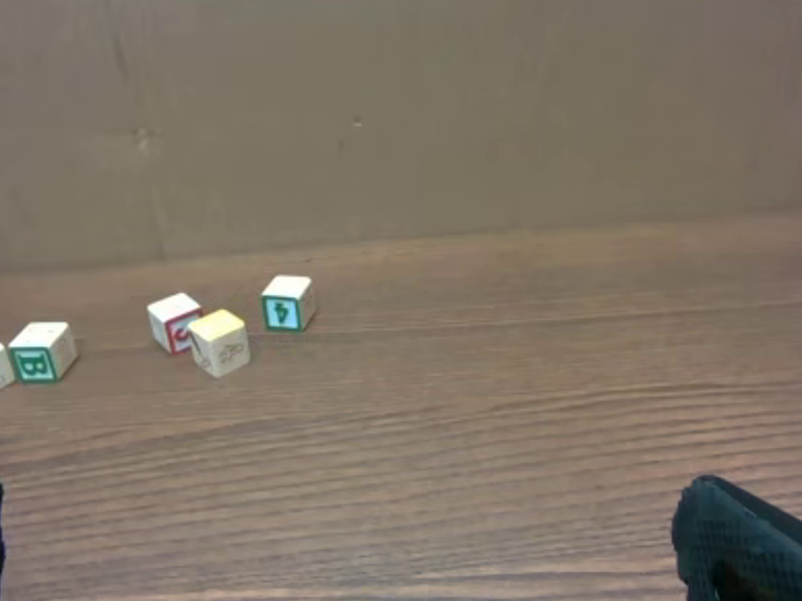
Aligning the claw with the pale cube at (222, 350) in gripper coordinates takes 0.09 metres left and 0.17 metres down.
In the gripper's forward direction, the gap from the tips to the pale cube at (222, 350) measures 0.31 metres.
